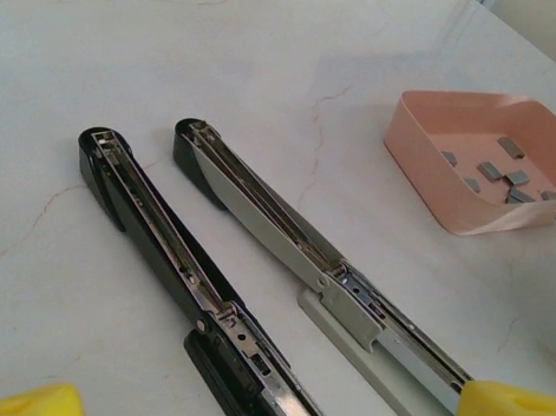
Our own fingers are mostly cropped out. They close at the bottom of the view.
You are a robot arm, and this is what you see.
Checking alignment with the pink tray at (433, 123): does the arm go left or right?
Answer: right
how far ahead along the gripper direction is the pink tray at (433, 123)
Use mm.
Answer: 357
